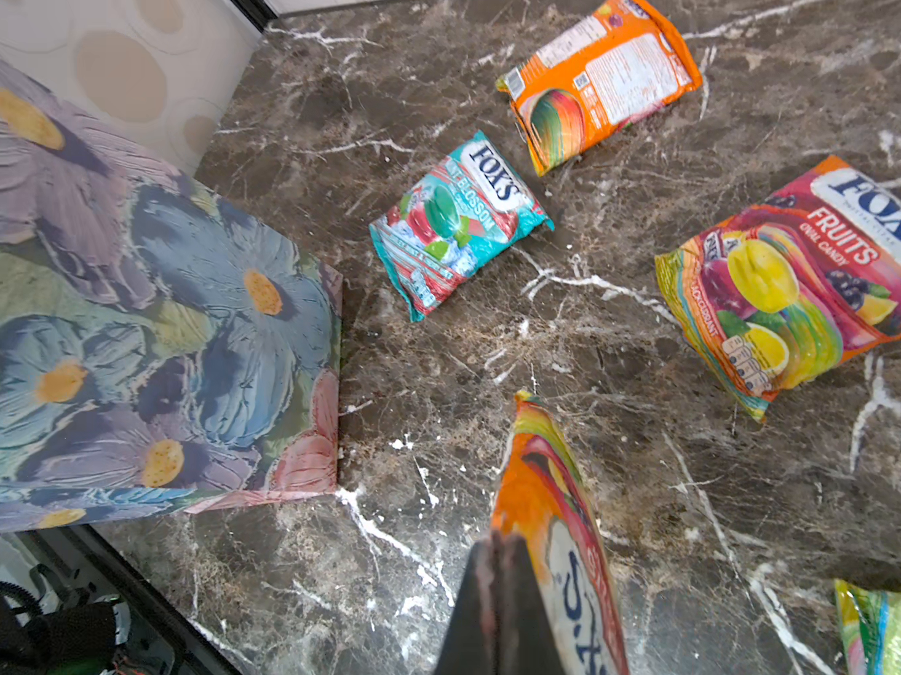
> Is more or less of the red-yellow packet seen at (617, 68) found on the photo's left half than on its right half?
less
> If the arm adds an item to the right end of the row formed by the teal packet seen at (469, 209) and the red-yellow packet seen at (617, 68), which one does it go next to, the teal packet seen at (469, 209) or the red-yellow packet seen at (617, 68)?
the red-yellow packet
